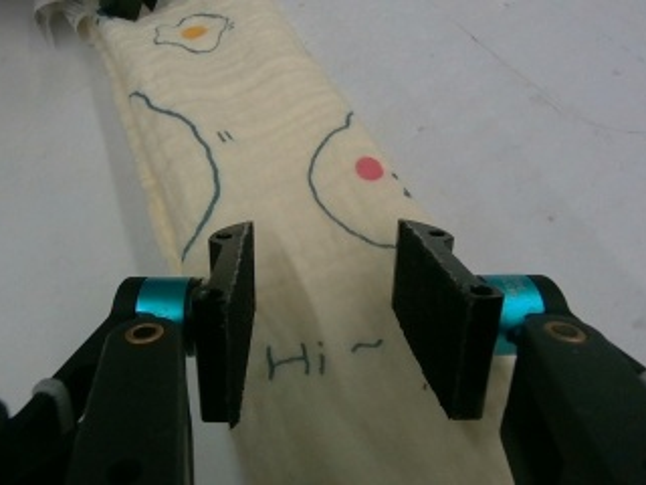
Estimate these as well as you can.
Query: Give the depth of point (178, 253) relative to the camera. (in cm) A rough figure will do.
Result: approximately 12 cm
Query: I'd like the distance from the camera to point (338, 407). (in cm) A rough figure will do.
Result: approximately 9 cm
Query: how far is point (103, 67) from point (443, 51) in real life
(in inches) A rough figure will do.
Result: approximately 6 in
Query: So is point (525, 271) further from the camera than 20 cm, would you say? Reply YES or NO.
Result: NO
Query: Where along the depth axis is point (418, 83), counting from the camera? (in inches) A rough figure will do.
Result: approximately 7 in
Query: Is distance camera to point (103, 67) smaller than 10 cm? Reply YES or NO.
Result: NO
